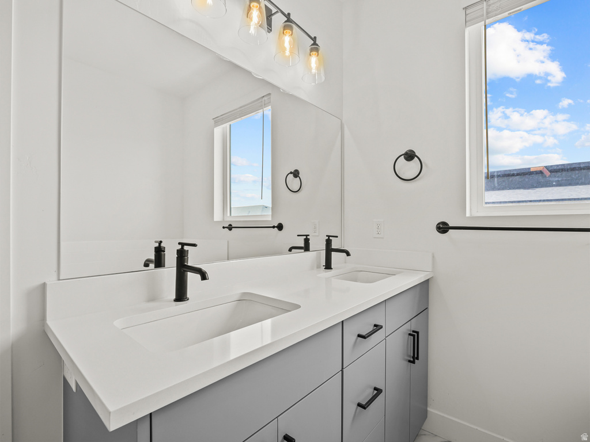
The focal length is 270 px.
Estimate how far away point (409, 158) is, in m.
1.533
